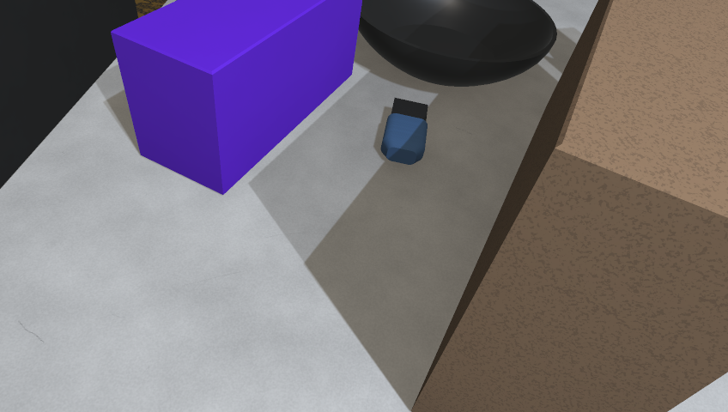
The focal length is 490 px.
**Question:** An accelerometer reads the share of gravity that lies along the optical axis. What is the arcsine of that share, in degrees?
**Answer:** 45°.

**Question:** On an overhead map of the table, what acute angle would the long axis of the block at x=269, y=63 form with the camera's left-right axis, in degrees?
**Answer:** 64°.

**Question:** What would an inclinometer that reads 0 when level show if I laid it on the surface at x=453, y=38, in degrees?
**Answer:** 0°.

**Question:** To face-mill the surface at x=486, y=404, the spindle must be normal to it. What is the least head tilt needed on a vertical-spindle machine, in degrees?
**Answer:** 90°.

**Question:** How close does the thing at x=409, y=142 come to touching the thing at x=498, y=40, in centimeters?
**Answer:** 2.2 cm.

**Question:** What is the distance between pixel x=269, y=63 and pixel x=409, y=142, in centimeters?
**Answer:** 8.0 cm.

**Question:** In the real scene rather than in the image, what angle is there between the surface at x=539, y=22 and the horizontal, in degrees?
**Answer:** 72°.

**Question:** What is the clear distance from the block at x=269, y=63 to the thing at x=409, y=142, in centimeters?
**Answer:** 3.8 cm.

